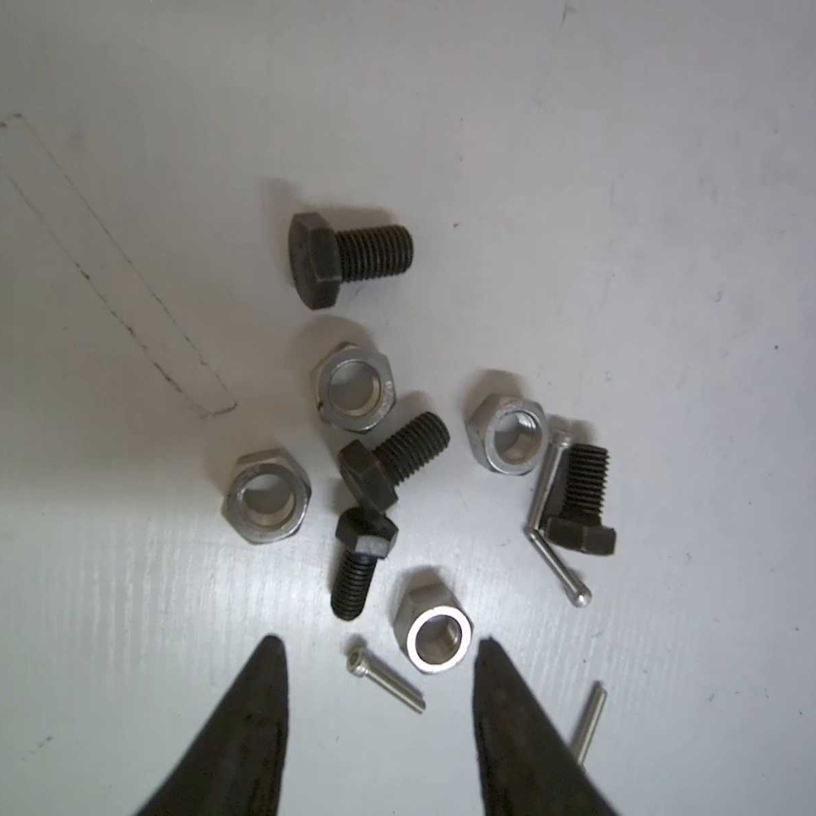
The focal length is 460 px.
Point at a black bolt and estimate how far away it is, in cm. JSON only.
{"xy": [377, 468], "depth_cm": 13.0}
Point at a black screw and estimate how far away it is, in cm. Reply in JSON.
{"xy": [576, 531], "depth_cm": 15.1}
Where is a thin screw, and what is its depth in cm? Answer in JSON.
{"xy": [363, 664], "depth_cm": 15.6}
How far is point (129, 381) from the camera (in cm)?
13.2
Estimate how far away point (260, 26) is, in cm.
12.6
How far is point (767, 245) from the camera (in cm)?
17.5
